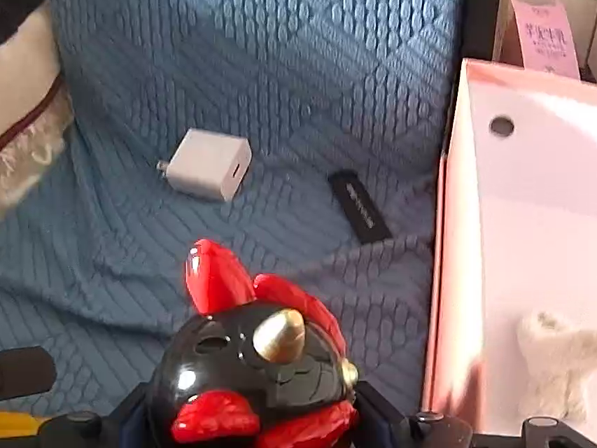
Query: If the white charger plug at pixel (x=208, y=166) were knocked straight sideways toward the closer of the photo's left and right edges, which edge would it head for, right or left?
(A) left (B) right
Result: A
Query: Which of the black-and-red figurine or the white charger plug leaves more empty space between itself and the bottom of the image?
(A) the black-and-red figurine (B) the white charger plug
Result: B
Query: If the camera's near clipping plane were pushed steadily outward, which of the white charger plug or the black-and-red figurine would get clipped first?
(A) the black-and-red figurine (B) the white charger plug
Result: A
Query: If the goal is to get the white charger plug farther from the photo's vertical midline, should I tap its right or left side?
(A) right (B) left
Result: A
